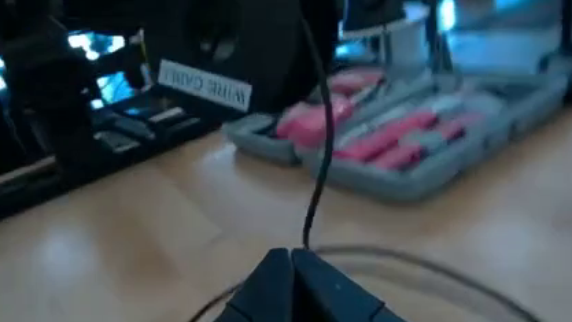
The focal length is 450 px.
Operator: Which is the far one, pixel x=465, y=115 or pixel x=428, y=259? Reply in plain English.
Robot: Pixel x=465, y=115.
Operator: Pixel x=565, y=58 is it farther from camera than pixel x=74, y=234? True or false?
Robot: true
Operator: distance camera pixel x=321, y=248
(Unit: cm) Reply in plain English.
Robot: The depth is 28.1 cm.
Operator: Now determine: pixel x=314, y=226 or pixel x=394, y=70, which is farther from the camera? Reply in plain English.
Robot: Probably pixel x=394, y=70.
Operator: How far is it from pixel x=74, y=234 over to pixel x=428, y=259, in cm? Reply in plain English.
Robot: That's roughly 29.2 cm.
